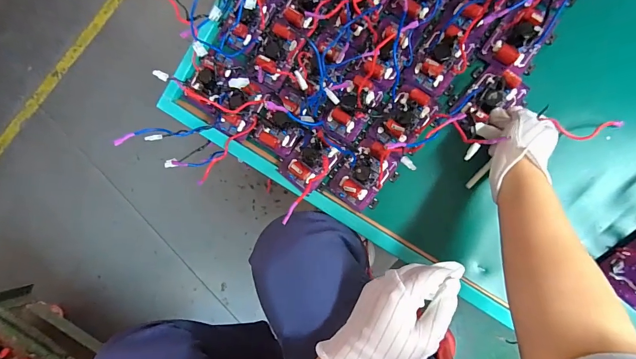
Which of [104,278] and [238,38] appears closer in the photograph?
[238,38]

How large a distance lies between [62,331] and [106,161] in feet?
1.674

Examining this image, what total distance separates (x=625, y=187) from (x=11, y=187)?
163.9 cm

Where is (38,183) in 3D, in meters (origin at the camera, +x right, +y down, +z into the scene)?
(-0.955, 0.014, 1.180)

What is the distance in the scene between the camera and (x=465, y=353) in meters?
0.873

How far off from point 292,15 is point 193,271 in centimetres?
81.3

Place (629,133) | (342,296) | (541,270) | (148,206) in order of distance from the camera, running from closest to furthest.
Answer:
(541,270) < (342,296) < (629,133) < (148,206)

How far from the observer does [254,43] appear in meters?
0.552

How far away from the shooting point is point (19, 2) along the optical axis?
121.0cm

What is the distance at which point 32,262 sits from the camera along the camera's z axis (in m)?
1.104

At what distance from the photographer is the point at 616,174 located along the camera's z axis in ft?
1.539

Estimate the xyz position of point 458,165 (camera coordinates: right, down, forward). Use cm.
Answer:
(20.1, -2.0, 49.5)

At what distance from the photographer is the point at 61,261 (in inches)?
43.84

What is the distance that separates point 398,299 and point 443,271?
0.202 feet

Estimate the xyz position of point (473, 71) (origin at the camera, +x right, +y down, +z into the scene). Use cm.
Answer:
(22.8, -15.7, 50.4)

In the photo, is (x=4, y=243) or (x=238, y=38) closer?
(x=238, y=38)

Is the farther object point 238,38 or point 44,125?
point 44,125

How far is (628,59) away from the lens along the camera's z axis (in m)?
0.484

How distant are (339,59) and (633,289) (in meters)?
0.486

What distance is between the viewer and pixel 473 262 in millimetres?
496

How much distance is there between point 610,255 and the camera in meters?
0.457

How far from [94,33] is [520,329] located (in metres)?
1.411

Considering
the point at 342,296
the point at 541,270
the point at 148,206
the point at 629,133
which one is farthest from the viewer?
the point at 148,206
